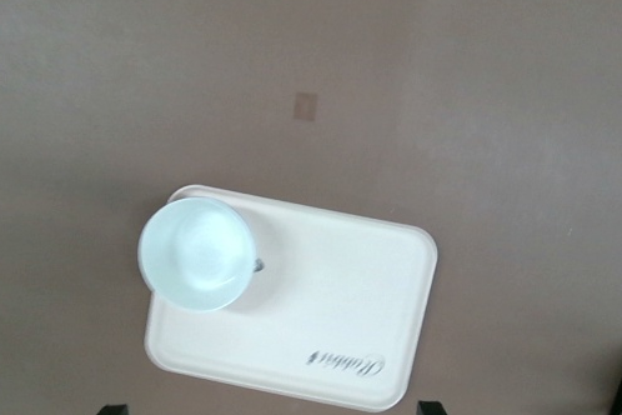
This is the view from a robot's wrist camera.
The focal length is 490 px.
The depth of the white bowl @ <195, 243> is 53.3 centimeters.
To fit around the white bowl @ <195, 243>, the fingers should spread 12.0 centimeters.
